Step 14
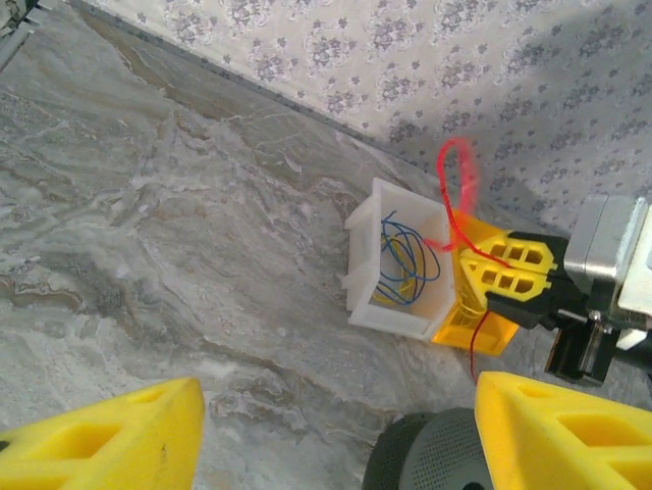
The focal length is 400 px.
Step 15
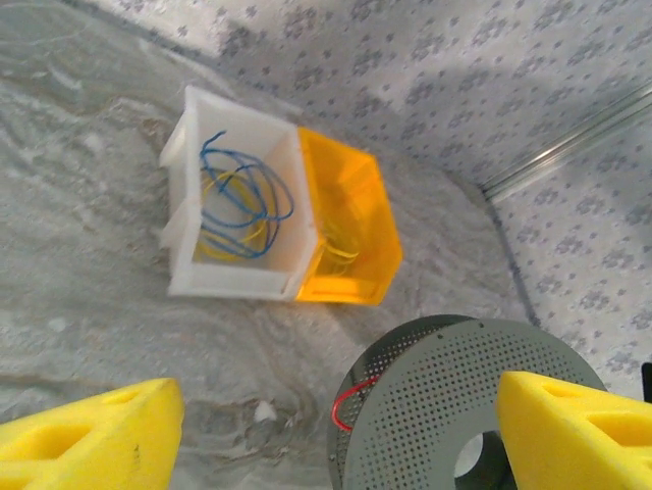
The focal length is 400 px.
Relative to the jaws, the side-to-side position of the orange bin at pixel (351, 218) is 2.1 centimetres right.
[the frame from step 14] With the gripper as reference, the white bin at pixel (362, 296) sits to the right.
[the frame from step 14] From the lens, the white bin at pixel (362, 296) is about 45.6 centimetres away.
